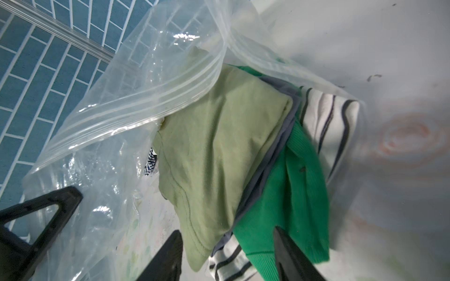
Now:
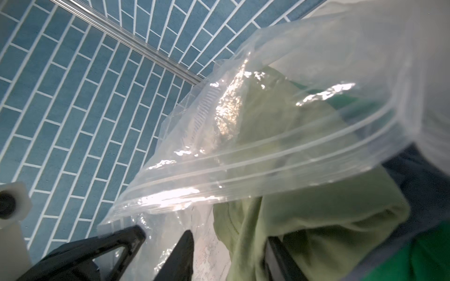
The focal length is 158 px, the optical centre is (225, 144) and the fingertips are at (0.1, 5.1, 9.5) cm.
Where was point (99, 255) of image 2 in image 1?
[27, 213]
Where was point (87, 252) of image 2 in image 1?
[11, 210]
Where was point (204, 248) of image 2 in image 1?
[162, 231]
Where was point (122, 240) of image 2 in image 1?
[53, 198]
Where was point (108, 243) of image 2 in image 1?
[37, 202]
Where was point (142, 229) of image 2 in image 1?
[78, 189]
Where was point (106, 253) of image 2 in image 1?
[35, 211]
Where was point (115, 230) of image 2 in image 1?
[46, 191]
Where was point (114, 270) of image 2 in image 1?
[47, 227]
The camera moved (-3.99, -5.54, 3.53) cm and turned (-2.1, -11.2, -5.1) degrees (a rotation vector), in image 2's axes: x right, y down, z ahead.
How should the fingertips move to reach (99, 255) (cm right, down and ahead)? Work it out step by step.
Match in image 1: (27, 213)
Lens distortion: small
Without the rotation = (27, 213) rotated by (2.1, 11.2, 5.1) degrees = (89, 181)
Parallax in y = 181 - 255 = -74 px
Pixels from centre = 181 - 144 = 37 px
Depth = (focal length * move down - pixels from centre * move ahead) / parallax = (158 * (-5.54) - 37 * 3.53) / (-74) = (-875.32 - 130.61) / (-74) = -1005.93 / (-74) = 13.6 cm
Right of the camera: about -10.9 cm
Down from the camera: about 9.0 cm
Offset = (right, down, depth) - fingertips = (-10.9, 9.0, 13.6) - (0.1, 5.1, 9.5) = (-11.0, 3.9, 4.1) cm
Between the fingers? no
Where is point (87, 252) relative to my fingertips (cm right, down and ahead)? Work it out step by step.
Match in image 1: (11, 210)
Lens distortion: small
Without the rotation = (11, 210) rotated by (2.1, 11.2, 5.1) degrees = (79, 177)
Parallax in y = 177 - 252 = -75 px
Pixels from centre = 177 - 144 = 33 px
Depth = (focal length * move down - pixels from centre * move ahead) / parallax = (158 * (-5.54) - 33 * 3.53) / (-75) = (-875.32 - 116.49) / (-75) = -991.81 / (-75) = 13.2 cm
Right of the camera: about -11.6 cm
Down from the camera: about 8.5 cm
Offset = (right, down, depth) - fingertips = (-11.6, 8.5, 13.2) - (0.1, 5.1, 9.5) = (-11.7, 3.4, 3.7) cm
Between the fingers? no
